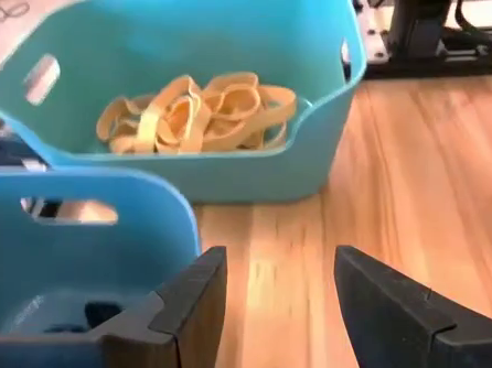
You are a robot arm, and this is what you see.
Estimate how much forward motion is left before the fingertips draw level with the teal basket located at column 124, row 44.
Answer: It's 31.3cm.
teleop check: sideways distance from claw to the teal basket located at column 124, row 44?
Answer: Looks like 14.8cm left.
